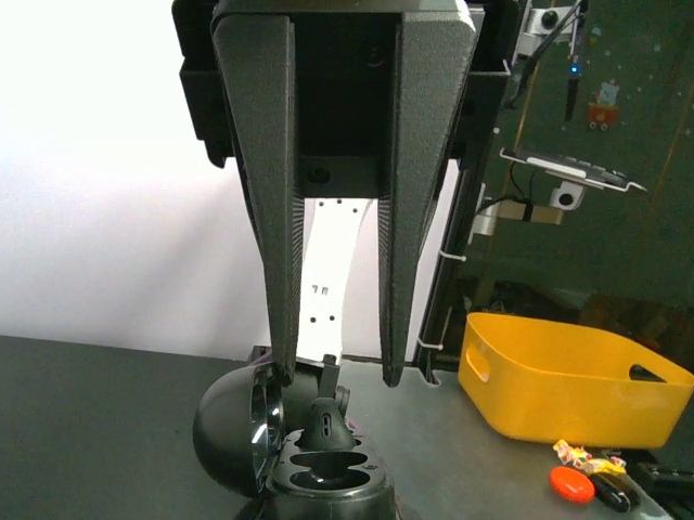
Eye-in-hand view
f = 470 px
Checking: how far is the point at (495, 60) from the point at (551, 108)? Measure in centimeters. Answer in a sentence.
Measured in 3D, the distance from the point at (495, 60) to the point at (551, 108) is 256.3 centimeters.

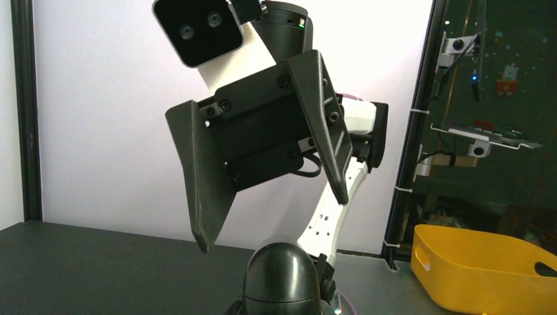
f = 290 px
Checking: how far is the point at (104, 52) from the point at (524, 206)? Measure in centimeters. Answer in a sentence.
Measured in 3D, the distance from the point at (104, 52) to the point at (524, 206) is 309.6 centimeters.

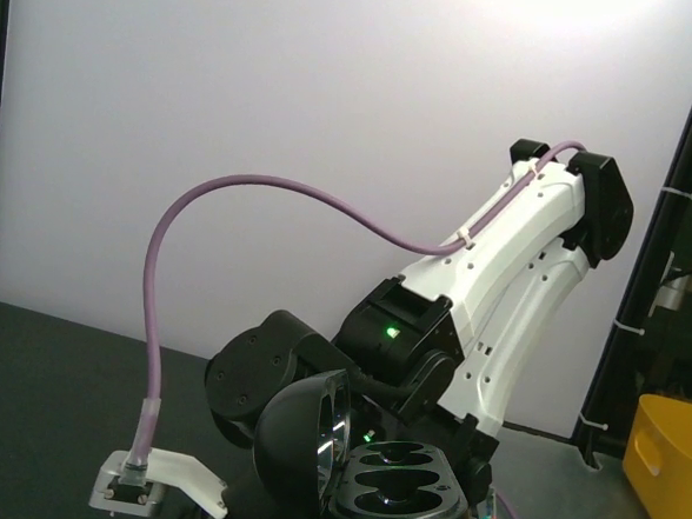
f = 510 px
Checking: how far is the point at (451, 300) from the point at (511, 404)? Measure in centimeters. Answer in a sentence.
Measured in 3D, the distance from the point at (451, 300) to the point at (511, 404) is 50.5 centimeters.

